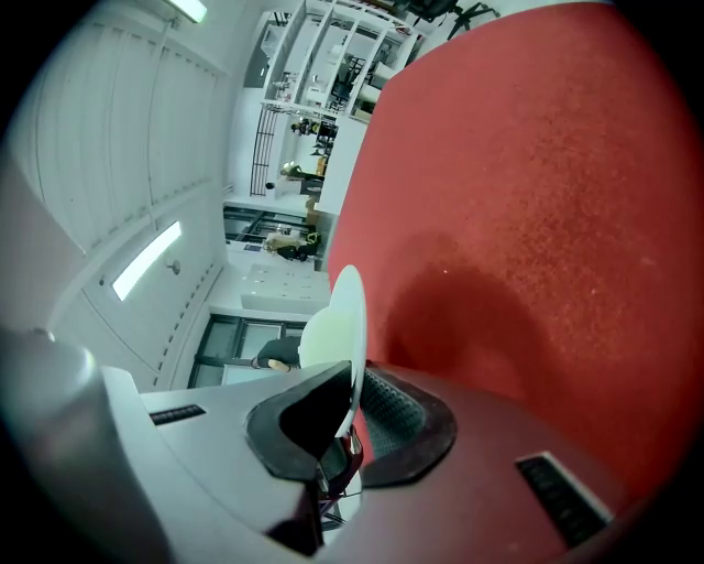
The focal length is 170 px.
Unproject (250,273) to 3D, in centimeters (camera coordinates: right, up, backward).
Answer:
(-193.0, 9.8, -265.0)

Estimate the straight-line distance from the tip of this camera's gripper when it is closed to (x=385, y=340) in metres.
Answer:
0.171

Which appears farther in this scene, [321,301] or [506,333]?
[321,301]

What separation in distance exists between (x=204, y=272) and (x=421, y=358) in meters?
3.459

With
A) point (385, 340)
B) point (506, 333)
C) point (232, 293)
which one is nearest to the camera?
point (506, 333)

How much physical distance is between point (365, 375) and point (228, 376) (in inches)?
111.17

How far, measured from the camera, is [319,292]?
115.59 inches

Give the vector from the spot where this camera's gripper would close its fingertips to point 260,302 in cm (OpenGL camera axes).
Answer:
(-156.6, -32.3, -230.8)

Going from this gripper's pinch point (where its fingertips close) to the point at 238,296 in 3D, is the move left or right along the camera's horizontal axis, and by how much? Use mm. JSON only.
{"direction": "left", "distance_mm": 2093}

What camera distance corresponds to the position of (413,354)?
0.199 m

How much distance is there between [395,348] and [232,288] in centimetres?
333.5

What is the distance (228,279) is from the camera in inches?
105.46

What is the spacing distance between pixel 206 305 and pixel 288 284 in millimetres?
1474

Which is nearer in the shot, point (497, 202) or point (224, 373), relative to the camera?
point (497, 202)

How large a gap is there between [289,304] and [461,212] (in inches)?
109.58

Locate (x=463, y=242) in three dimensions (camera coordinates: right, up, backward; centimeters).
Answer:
(11.0, 3.7, -15.0)

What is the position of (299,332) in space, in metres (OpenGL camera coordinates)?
(-1.057, -0.974, -2.841)

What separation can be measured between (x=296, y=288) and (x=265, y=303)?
0.596m

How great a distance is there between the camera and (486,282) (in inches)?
4.90

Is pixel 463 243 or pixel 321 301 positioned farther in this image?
pixel 321 301

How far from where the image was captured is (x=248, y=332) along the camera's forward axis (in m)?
2.421

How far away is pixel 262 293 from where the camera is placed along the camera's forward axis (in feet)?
7.972

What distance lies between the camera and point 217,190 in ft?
6.375

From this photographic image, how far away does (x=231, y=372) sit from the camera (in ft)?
6.006

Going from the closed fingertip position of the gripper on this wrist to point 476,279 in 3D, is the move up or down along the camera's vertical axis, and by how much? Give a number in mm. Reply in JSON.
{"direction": "up", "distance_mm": 53}

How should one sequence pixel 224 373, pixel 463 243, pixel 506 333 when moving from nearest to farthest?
pixel 506 333, pixel 463 243, pixel 224 373

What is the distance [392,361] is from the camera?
238 mm
